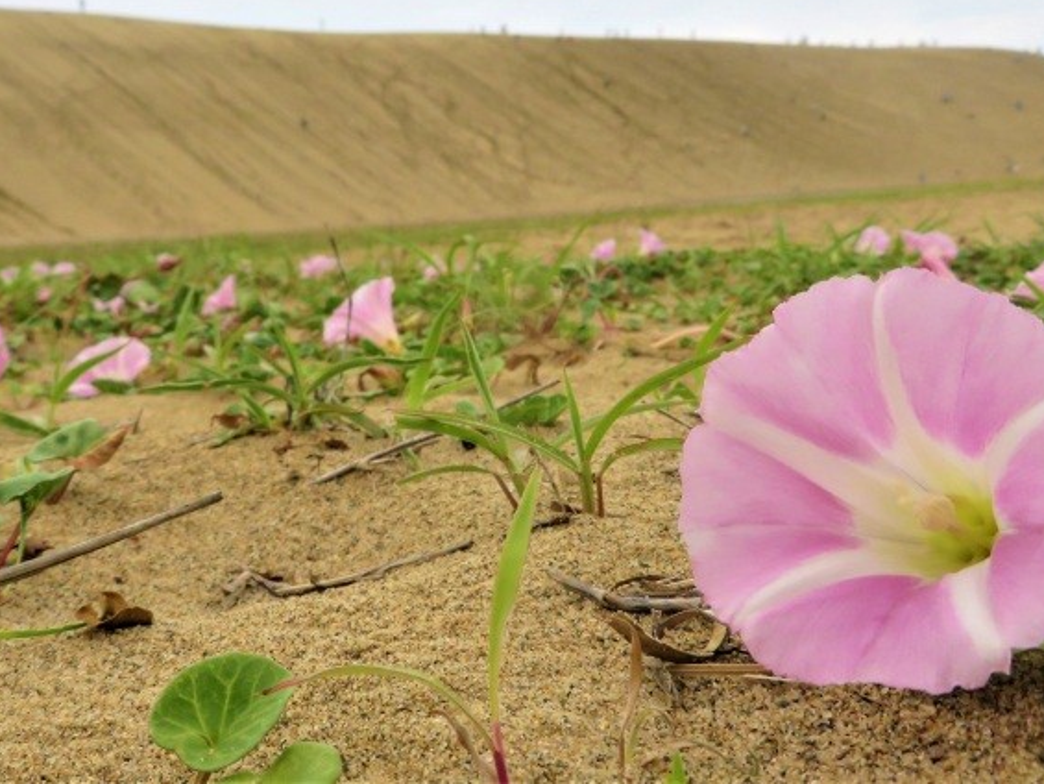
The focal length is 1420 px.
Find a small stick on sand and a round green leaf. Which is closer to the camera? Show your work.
Small stick on sand: at (335, 583), depth ≈ 24.1 cm
Round green leaf: at (218, 709), depth ≈ 18.0 cm
Comparison: 18.0 < 24.1
Closer to the camera: round green leaf
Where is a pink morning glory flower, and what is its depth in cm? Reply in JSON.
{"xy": [895, 483], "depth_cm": 16.3}
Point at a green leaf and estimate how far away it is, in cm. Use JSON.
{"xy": [509, 588], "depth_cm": 17.5}
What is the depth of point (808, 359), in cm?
16.6
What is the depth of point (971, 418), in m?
0.157
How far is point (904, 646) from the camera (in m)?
0.149
